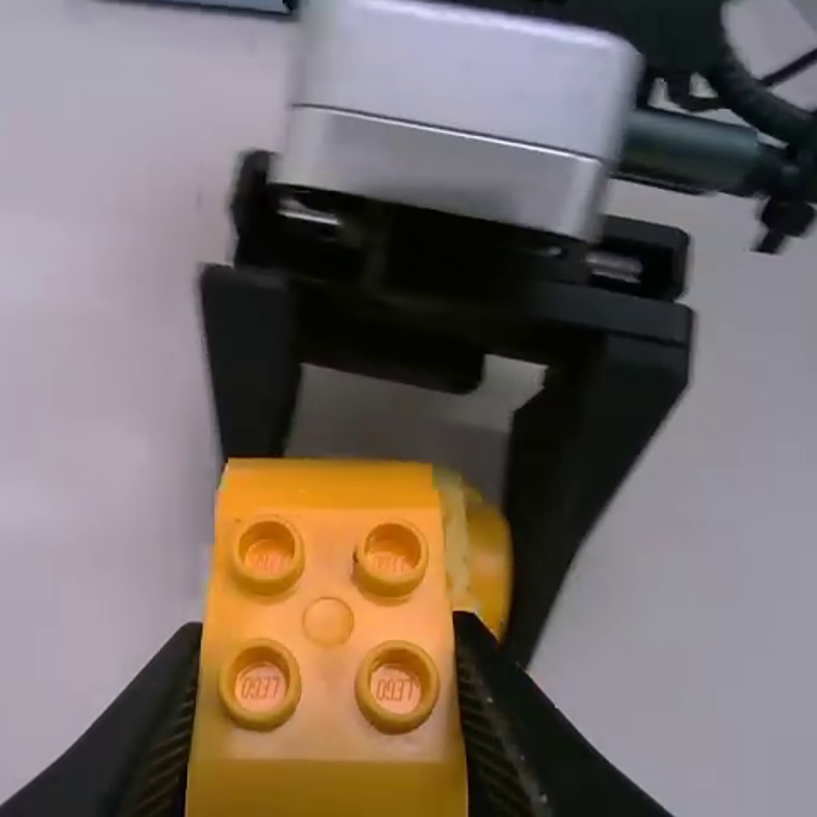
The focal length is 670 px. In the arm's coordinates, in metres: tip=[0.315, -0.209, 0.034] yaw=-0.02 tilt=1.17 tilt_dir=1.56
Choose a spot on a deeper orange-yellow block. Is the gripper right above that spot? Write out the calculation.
Deeper orange-yellow block: at (327, 751)
Where the gripper would land: (327, 656)
Gap right in the picture: about 0.000 m
Gap up in the picture: about -0.015 m
Picture right, in the arm's axes = (cos(yaw), sin(yaw)) = (cos(-0.02), sin(-0.02)) = (1.000, -0.020)
Picture up, in the arm's axes = (-sin(yaw), cos(yaw)) = (0.020, 1.000)
Move = gap right * picture right + gap up * picture up = 0.000 * (1.000, -0.020) + (-0.015) * (0.020, 1.000) = (0.000, -0.015) m
New position = tip + move = (0.315, -0.209) + (0.000, -0.015) = (0.315, -0.224) m
Length of the move = sqrt(0.000^2 + (-0.015)^2) = 0.015 m
Lined up (within 0.02 m)? 0.015 < 0.02, so yes
